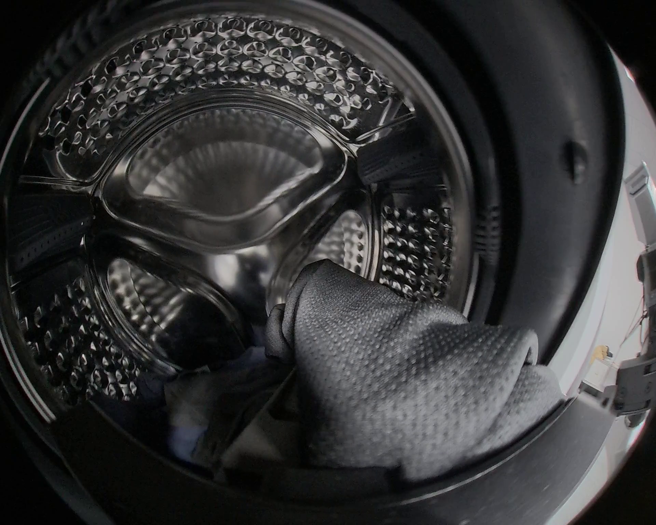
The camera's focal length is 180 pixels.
> Depth estimate for the steel drum at (227,158), please. Round it. Say it as you would aloud.
Nineteen centimetres.
> Pixel (293,175) — depth? Round it. Say it as you would aloud.
Twenty-four centimetres.
> Please tell me the depth of pixel (238,159) as seen from the camera. Round it. Say it as you would aloud.
Twenty centimetres.
> Would you say pixel (298,158) sits under 20 centimetres away from the camera? Return a boolean.
False
